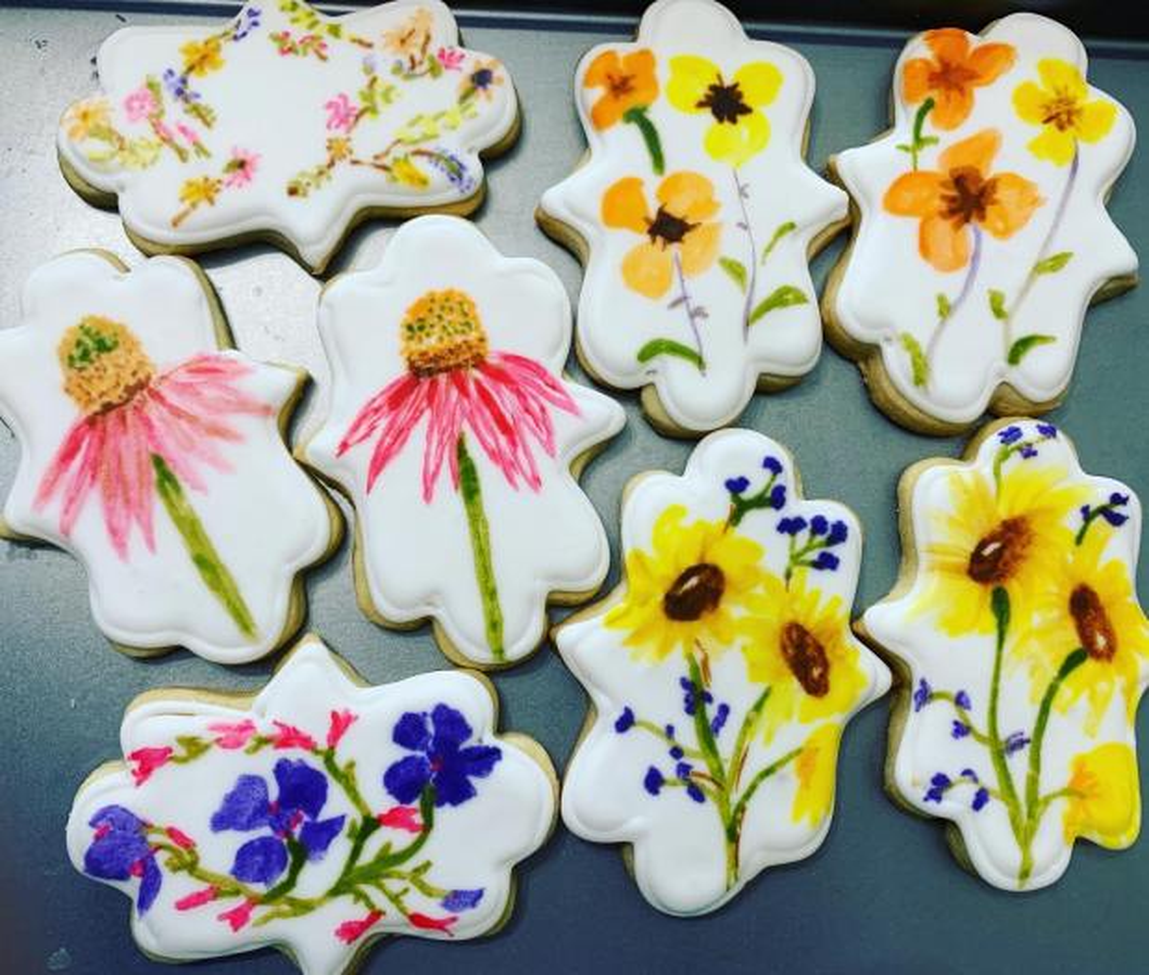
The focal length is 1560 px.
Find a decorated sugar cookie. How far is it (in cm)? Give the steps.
Location: (719, 675)
Edges: (679, 912), (757, 434)
Size in the image = √((757 - 679)² + (912 - 434)²) = 484 px
Real size ≈ 10.0 cm
Depth = focal length × real size / size in the image = 1560 × 10.0 / 484 = 32.2 cm
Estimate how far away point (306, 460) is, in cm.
32.0
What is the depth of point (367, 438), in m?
0.319
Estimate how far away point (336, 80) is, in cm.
32.9
